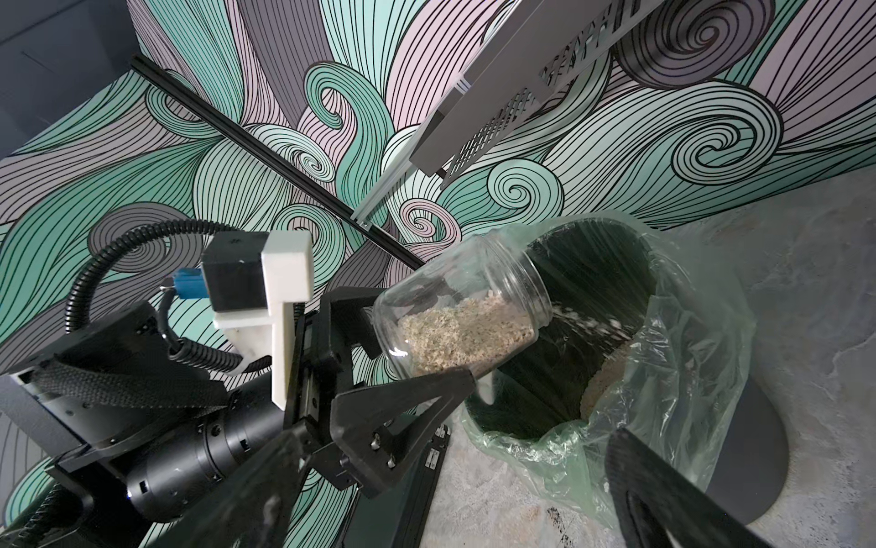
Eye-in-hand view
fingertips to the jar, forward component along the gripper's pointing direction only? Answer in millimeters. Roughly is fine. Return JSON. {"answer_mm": 103}
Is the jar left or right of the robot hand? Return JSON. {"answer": "right"}
